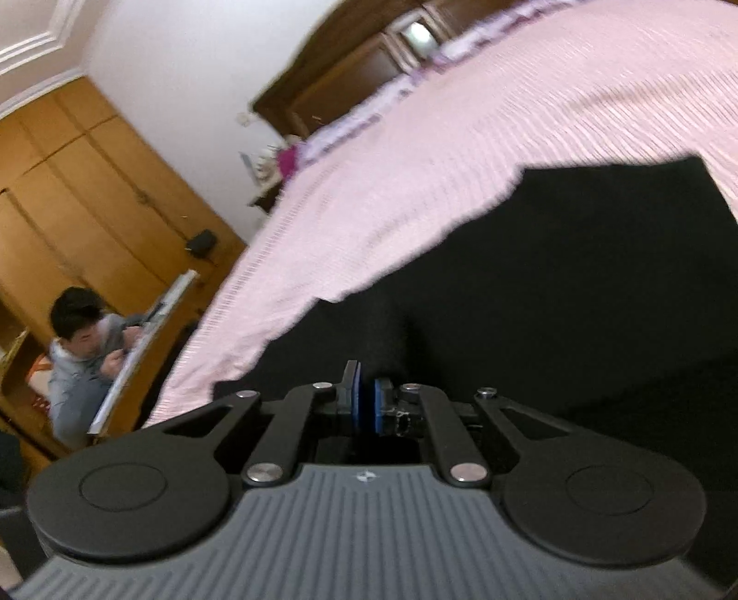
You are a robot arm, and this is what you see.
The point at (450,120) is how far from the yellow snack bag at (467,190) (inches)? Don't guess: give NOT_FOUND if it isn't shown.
NOT_FOUND
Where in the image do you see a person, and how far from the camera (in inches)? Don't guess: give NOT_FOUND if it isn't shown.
(83,360), 36.7 inches
